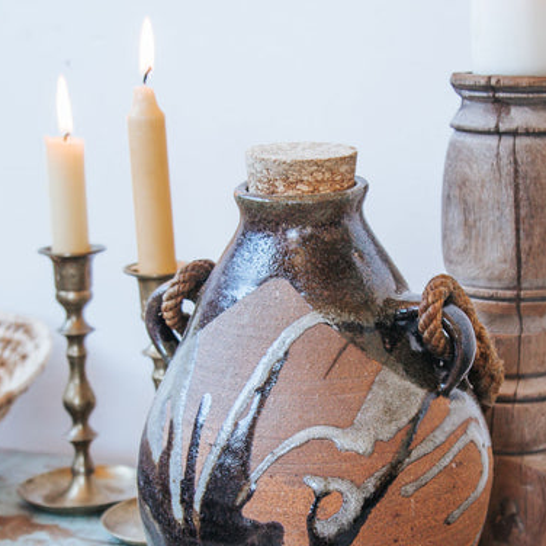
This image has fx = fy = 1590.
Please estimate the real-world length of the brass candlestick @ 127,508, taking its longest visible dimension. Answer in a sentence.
I make the brass candlestick @ 127,508 about 17.8cm.
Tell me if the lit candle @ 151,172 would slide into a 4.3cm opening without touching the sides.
Yes.
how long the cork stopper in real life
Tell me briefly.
Around 5.8cm long.
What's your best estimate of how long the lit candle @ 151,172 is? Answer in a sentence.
That's around 15.6cm.
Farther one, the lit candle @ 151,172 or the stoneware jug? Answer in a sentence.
The lit candle, it's more distant.
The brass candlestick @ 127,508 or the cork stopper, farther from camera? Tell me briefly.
Probably the brass candlestick.
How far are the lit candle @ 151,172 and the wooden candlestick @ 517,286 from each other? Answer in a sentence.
They're about 23.4cm apart.
